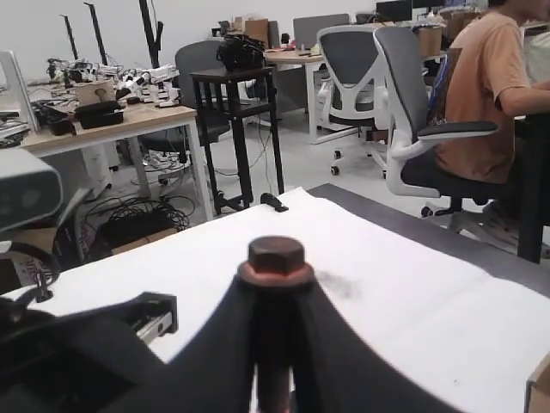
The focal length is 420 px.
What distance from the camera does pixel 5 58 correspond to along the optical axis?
5.239 ft

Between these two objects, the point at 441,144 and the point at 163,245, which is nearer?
the point at 163,245

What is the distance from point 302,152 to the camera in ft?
11.227

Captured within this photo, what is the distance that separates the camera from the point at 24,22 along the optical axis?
353.6 centimetres

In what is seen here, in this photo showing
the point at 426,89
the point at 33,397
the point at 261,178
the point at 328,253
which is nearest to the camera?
the point at 33,397

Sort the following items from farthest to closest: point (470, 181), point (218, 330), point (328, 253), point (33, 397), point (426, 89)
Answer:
point (426, 89), point (470, 181), point (328, 253), point (33, 397), point (218, 330)

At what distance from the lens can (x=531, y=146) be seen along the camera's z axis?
126.8cm

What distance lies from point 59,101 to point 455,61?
1867 mm

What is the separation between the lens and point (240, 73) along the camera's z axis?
80.69 inches

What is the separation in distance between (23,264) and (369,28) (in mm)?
2115

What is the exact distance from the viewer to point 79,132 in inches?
63.19

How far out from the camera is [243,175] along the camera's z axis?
2281 millimetres

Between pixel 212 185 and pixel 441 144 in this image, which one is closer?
pixel 441 144

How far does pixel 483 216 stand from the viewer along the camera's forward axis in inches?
71.19

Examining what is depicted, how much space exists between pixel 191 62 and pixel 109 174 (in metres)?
1.027

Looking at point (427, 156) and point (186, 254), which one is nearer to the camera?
point (186, 254)

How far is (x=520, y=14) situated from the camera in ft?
4.862

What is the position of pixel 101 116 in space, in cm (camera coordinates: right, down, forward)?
(-68.4, -27.9, 166.4)

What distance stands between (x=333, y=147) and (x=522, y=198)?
2169 mm

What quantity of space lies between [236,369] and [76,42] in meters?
4.190

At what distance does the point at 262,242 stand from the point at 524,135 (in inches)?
60.10

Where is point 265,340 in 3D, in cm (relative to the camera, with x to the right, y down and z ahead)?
(-0.2, 3.8, 10.6)

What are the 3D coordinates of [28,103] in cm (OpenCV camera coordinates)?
(-97.8, -33.2, 167.9)
